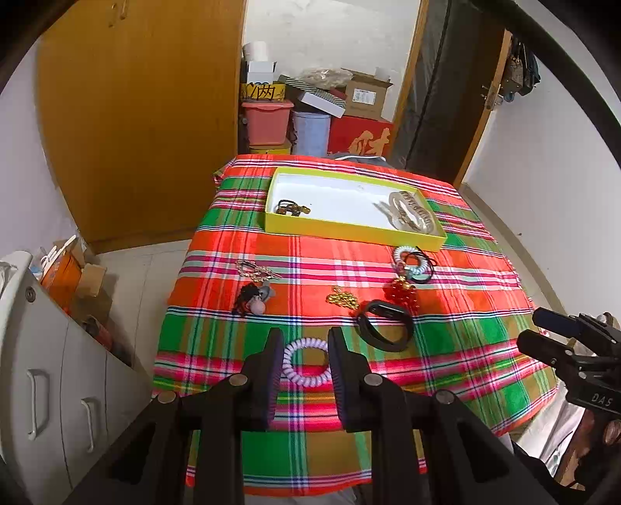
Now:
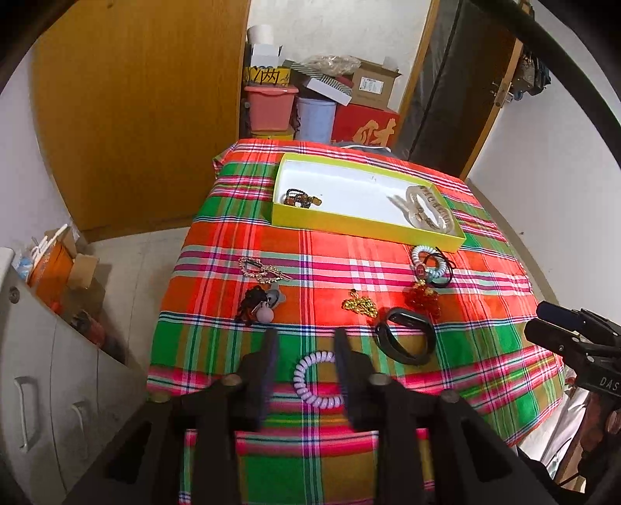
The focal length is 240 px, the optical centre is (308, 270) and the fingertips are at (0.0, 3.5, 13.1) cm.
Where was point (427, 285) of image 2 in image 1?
[407, 281]
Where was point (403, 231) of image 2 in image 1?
[385, 233]
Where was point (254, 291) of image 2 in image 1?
[248, 288]
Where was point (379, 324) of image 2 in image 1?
[359, 315]
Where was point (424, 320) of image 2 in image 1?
[402, 311]
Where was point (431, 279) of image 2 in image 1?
[411, 276]
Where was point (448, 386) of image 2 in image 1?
[428, 373]
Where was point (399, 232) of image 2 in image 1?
[382, 234]
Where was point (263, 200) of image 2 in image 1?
[258, 210]
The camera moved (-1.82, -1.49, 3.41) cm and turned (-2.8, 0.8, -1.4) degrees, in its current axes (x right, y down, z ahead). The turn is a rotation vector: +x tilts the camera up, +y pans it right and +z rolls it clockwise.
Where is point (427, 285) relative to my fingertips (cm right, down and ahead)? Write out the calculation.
Same point in image 1: (407, 281)
Lens distortion: too large to triangulate
Estimated depth: about 27.1 cm
Right of the camera: about 14.9 cm
Down from the camera: about 1.8 cm
Offset = (right, down, depth) - fingertips = (14.9, 1.8, 27.1) - (0.0, 3.5, 13.1) = (14.9, -1.7, 14.0) cm
Between the fingers? no
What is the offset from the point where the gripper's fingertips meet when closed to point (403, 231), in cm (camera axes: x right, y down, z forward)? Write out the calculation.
Same point in image 1: (385, 233)
Lens distortion: too large to triangulate
Estimated depth: about 29.2 cm
Right of the camera: about 12.4 cm
Down from the camera: about -5.2 cm
Offset = (right, down, depth) - fingertips = (12.4, -5.2, 29.2) - (0.0, 3.5, 13.1) = (12.4, -8.7, 16.1) cm
Between the fingers? no
